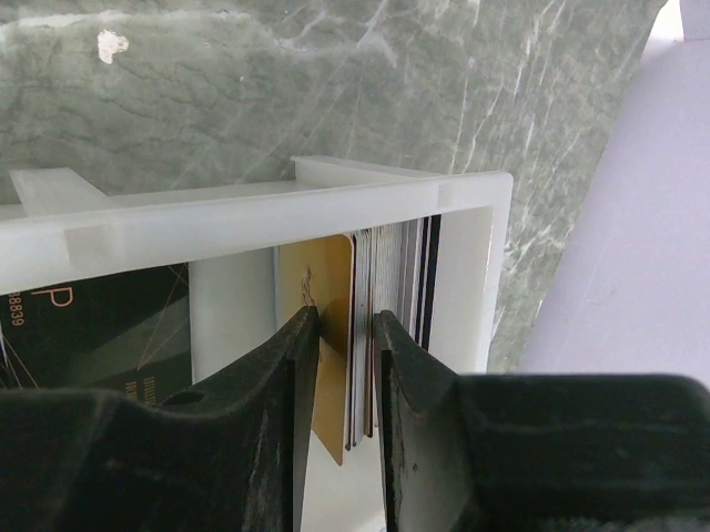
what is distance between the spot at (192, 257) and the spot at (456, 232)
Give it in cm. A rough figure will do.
That's roughly 10 cm.
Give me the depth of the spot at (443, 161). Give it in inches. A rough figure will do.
9 in.
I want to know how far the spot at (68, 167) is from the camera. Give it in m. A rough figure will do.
Its depth is about 0.13 m.
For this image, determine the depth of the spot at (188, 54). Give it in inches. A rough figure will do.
That's 6 in.
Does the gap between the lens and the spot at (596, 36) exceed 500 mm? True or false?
false
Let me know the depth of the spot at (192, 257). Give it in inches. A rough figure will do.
Close to 4 in.
